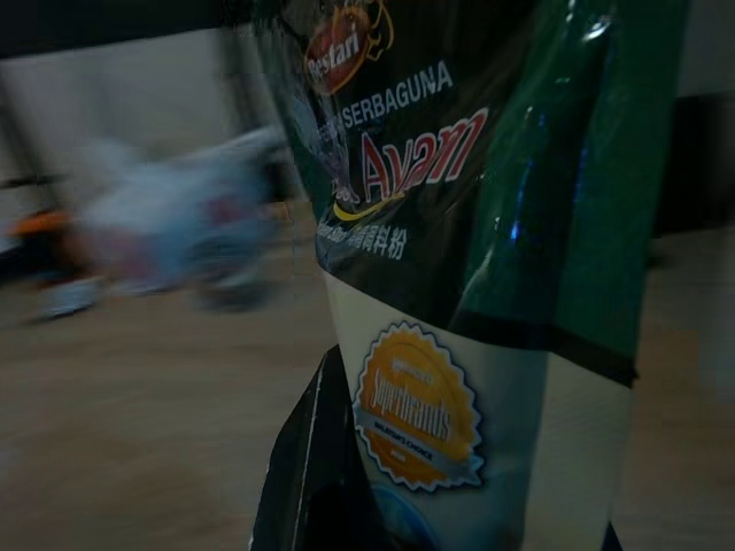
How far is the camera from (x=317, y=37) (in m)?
0.075

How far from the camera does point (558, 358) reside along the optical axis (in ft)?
0.184

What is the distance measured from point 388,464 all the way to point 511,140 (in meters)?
0.047

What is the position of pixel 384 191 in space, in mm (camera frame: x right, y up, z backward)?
(2, 12, -68)

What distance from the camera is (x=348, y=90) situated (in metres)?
0.072

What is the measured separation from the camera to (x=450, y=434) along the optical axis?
0.062m

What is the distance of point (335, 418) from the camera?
0.071 metres

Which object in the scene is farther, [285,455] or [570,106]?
[285,455]

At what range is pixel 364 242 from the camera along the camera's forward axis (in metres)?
0.070

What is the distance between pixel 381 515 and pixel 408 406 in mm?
18

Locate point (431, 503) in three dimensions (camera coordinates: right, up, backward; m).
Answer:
(0.009, -0.032, -0.063)

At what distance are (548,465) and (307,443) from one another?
0.034 metres

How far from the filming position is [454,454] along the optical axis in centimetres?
6.2

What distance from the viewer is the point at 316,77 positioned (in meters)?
0.078

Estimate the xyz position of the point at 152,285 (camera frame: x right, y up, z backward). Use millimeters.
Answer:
(-266, -19, -562)

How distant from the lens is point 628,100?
0.157 feet

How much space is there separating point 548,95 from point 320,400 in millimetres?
54

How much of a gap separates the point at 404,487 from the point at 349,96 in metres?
0.059

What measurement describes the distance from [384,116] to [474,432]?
46 millimetres
